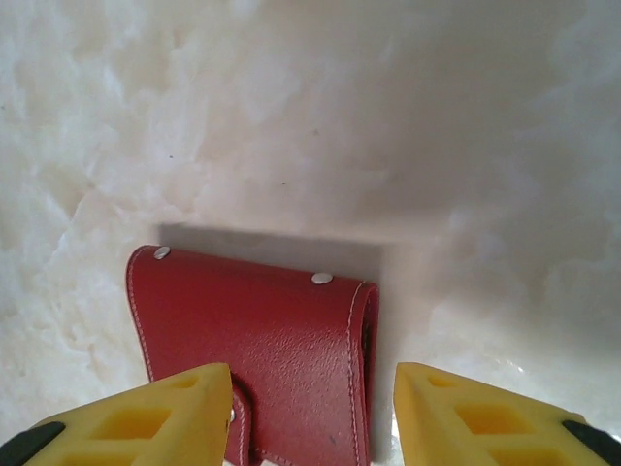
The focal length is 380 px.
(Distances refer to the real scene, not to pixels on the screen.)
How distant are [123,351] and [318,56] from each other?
176 millimetres

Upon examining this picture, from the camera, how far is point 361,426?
117 millimetres

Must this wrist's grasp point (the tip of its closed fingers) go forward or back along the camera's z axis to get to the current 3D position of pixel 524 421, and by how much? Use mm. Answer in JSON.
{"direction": "back", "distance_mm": 29}

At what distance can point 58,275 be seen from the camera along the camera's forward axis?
22.1 cm

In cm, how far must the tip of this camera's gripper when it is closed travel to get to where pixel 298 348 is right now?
2.6

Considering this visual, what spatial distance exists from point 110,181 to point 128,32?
66 mm

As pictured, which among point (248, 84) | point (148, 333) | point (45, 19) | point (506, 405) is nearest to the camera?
point (506, 405)

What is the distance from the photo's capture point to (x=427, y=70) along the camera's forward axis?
0.103 metres

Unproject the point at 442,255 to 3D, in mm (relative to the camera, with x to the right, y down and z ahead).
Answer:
(38, 5, 110)

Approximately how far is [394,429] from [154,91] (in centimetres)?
15.7

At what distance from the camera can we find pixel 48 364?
24.8 cm

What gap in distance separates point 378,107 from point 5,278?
27.8cm

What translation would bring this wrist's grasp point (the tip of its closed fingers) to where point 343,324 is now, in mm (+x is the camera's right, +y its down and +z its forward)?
(9, -10, 17)

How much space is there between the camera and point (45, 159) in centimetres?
20.6

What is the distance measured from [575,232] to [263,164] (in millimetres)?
95

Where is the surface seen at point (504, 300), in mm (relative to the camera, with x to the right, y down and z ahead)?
(53, 17, 104)

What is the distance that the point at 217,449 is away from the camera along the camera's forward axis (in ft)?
0.272

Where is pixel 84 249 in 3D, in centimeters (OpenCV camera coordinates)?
(-12.0, 0.6, 20.2)

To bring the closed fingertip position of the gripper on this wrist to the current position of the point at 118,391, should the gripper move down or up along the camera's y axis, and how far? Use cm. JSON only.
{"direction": "down", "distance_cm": 5.0}

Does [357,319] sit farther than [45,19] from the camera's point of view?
No

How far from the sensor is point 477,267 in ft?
0.347

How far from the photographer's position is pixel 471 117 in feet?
0.328

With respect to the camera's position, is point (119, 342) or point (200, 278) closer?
point (200, 278)

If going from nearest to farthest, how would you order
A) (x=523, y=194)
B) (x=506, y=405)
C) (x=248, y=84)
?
(x=506, y=405) < (x=523, y=194) < (x=248, y=84)

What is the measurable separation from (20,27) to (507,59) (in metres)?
0.231

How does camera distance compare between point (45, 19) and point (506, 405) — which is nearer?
point (506, 405)

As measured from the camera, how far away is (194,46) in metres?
0.141
